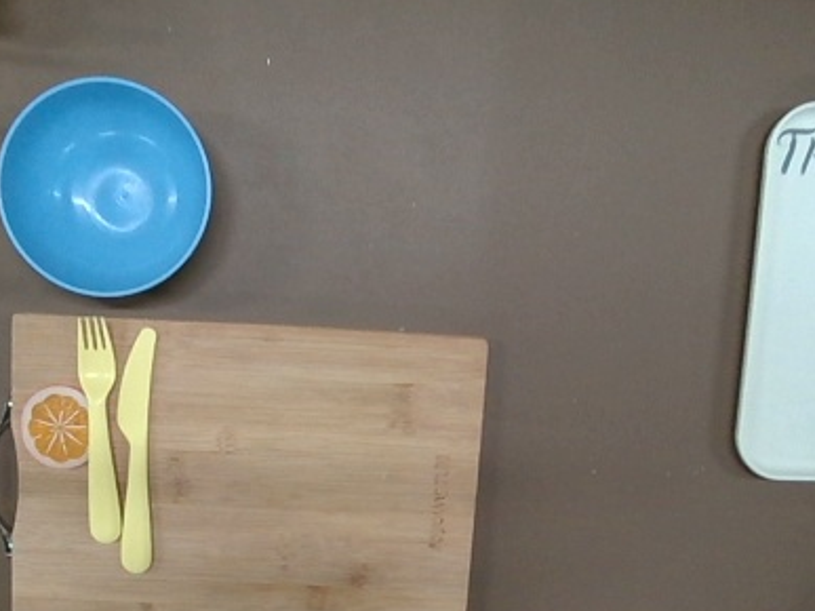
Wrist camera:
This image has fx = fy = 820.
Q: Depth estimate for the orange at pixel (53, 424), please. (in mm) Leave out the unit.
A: 569
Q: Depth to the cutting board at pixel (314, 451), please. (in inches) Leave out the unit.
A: 22.8
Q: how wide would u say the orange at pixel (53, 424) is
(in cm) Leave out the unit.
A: 4.8
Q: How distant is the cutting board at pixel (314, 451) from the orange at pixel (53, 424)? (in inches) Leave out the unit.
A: 7.2
